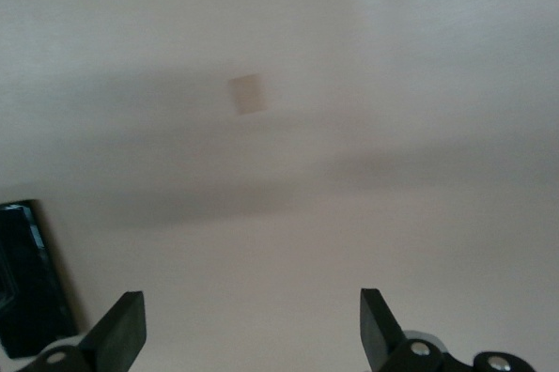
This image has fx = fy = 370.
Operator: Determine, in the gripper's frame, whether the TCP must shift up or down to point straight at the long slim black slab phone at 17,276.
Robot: down
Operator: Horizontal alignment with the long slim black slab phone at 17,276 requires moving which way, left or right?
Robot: left
